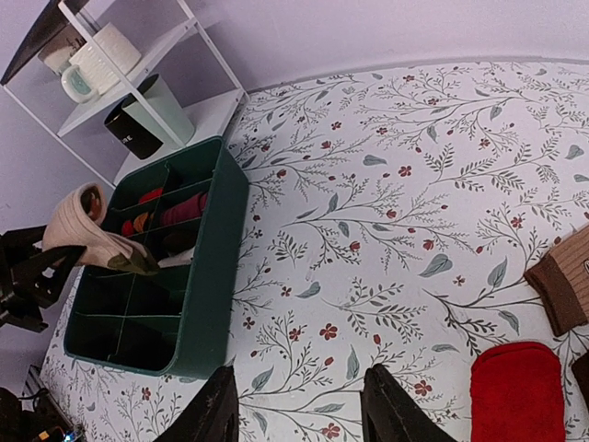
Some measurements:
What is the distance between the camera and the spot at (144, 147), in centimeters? 56.8 cm
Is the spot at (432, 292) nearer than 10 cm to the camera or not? no
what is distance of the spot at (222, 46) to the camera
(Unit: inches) 22.3 in
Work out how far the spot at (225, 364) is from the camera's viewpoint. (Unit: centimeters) 31.4 cm
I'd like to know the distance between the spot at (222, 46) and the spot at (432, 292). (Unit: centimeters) 58.5 cm
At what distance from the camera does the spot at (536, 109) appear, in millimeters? 313 mm
